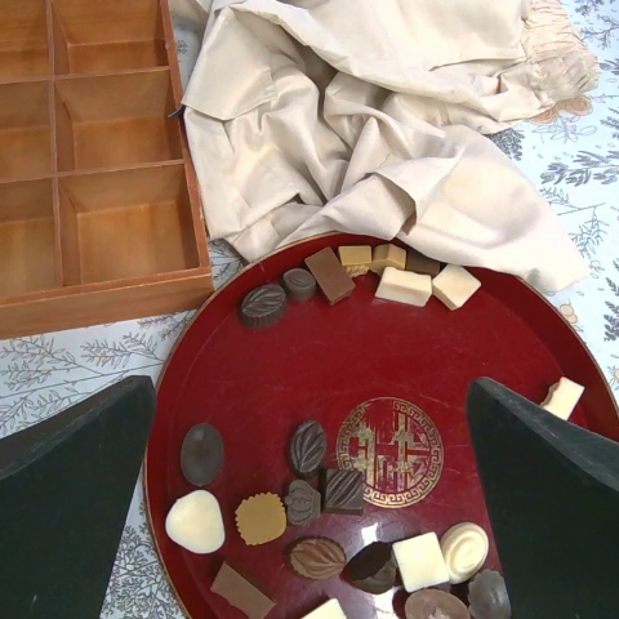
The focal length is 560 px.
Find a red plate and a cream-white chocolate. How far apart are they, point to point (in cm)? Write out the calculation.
Red plate: at (366, 364), depth ≈ 37.5 cm
Cream-white chocolate: at (466, 544), depth ≈ 32.6 cm
Offset across the image ≈ 11.6 cm
Depth offset = 37.5 - 32.6 = 4.9 cm
Straight-line distance = sqrt(offset across the image^2 + depth offset^2) = sqrt(11.6^2 + 4.9^2) = 12.6 cm
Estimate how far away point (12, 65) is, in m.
0.438
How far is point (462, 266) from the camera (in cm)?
39.4
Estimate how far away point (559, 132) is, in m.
0.485
